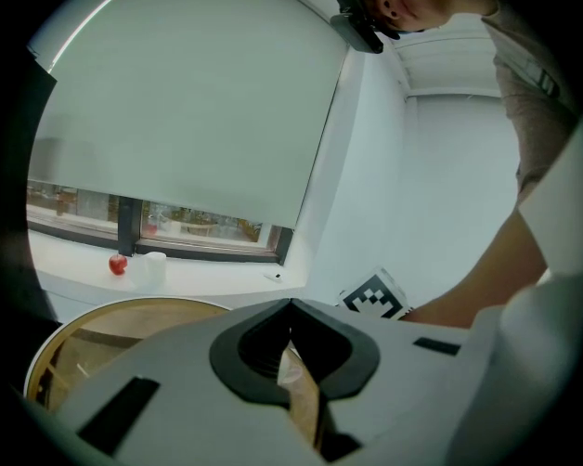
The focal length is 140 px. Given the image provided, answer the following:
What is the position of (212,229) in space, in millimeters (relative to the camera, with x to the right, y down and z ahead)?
(-567, -22, 926)

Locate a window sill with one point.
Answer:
(208, 278)

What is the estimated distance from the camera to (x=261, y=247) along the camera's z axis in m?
1.082

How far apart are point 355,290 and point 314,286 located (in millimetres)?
745

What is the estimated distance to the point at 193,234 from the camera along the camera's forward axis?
2.819 ft

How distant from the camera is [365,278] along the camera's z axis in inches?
5.76

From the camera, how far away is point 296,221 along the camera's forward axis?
897 mm

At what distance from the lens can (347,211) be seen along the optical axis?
0.814m

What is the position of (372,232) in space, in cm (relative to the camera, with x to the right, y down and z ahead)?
(69.1, -0.3, 110.0)

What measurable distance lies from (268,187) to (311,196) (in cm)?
28.1

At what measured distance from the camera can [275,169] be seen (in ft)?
2.318

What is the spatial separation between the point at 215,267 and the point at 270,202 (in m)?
0.460

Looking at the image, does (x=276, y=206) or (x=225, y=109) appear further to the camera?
(x=276, y=206)

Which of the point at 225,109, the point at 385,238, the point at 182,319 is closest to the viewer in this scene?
the point at 182,319

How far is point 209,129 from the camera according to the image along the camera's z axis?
1.547ft

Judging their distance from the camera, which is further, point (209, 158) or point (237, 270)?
point (237, 270)

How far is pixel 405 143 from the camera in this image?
1.190 m

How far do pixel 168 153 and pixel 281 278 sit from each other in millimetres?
832
